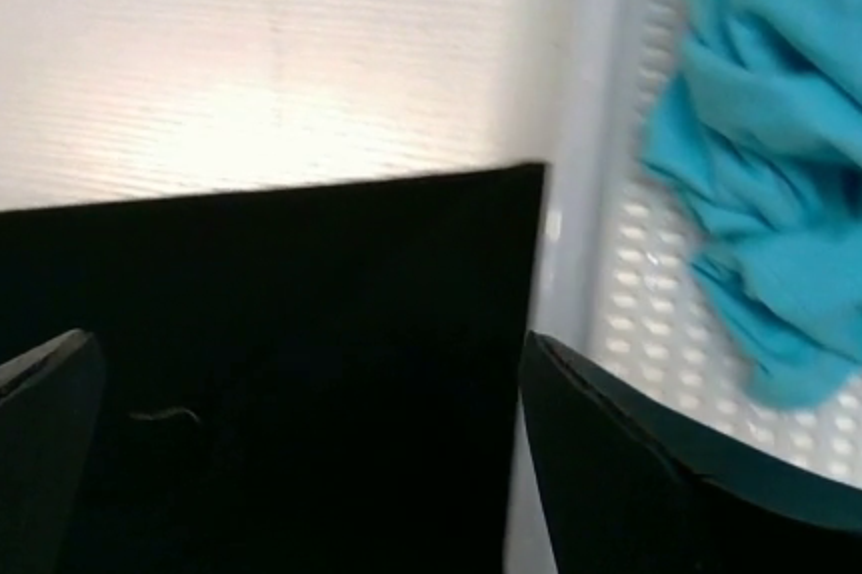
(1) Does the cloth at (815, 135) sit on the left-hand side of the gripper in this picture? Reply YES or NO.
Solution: NO.
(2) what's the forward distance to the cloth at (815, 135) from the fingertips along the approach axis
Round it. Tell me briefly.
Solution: 10 cm.
